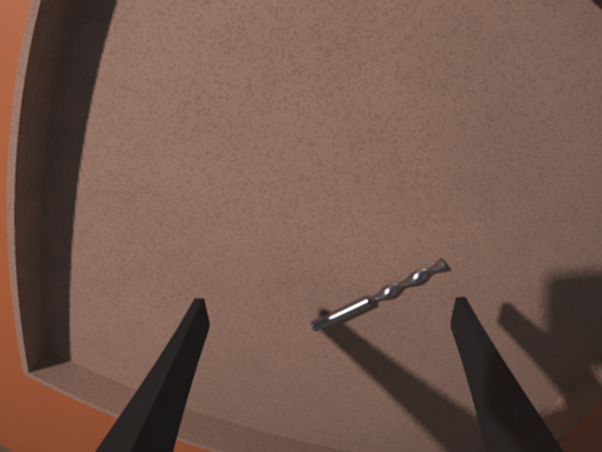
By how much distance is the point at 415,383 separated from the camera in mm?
192

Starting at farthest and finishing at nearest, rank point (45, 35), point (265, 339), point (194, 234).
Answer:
point (265, 339)
point (194, 234)
point (45, 35)

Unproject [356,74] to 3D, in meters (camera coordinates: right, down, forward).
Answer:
(0.018, -0.050, 0.125)

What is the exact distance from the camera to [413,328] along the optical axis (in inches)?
6.85

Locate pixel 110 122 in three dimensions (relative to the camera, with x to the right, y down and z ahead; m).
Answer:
(-0.073, -0.039, 0.136)

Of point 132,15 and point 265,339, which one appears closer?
point 132,15

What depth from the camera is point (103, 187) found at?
149mm

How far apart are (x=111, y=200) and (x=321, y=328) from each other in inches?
4.10

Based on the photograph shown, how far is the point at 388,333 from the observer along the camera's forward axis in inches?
6.93

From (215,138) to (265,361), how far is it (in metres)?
0.110

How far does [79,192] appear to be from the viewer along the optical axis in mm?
150

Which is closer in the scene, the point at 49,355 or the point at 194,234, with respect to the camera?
the point at 194,234

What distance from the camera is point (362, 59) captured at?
12.3cm

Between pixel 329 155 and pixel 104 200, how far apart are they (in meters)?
0.093

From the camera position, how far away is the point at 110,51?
4.87 inches

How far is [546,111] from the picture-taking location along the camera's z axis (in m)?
0.125

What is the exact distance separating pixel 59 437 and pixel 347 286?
11.14 inches
